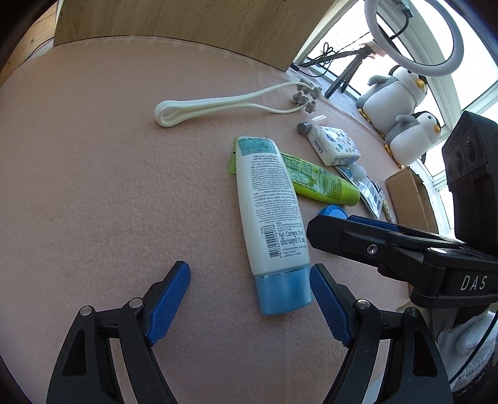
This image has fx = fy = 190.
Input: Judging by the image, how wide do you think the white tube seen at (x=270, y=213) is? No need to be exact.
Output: 2 in
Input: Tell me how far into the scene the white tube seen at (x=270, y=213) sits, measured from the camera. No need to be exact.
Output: 5 in
